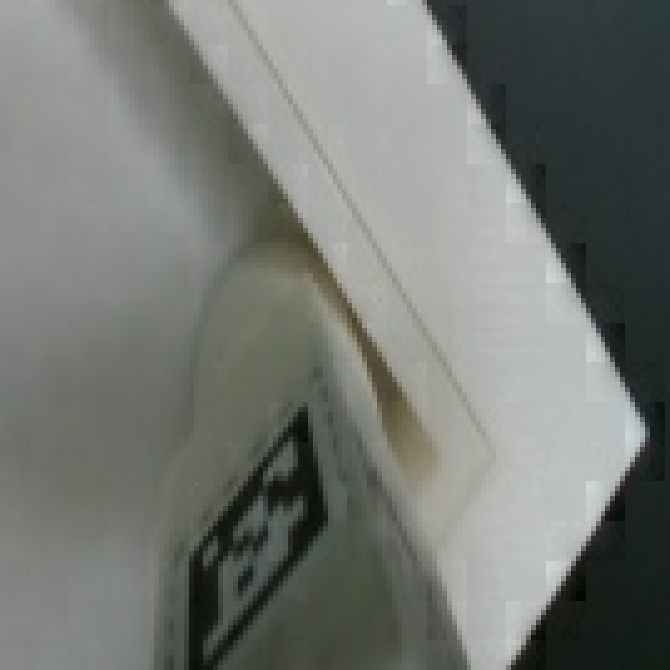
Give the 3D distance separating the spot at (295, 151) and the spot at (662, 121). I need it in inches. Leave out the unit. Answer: 3.3
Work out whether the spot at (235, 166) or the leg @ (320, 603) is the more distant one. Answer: spot at (235, 166)
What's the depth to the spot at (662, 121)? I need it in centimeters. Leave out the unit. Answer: 16.7
